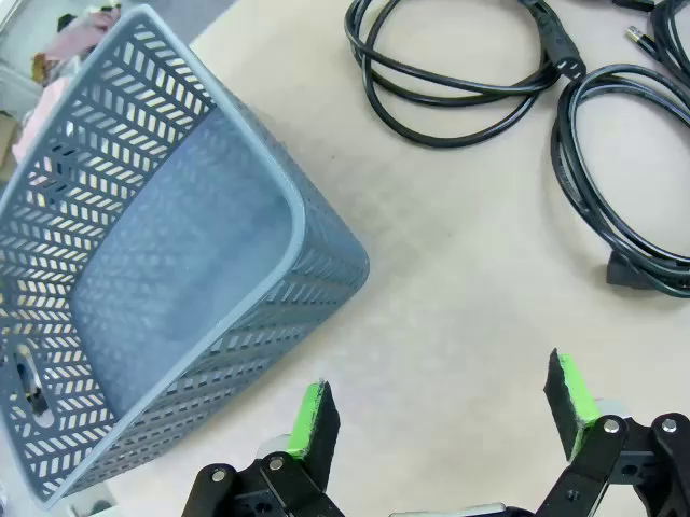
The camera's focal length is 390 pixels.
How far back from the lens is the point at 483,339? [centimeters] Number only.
22.6
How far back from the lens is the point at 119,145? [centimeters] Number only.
27.2
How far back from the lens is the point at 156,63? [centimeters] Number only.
23.6
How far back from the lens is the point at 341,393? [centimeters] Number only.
25.1
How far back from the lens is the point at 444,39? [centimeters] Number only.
25.4
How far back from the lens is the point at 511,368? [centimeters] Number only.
21.9
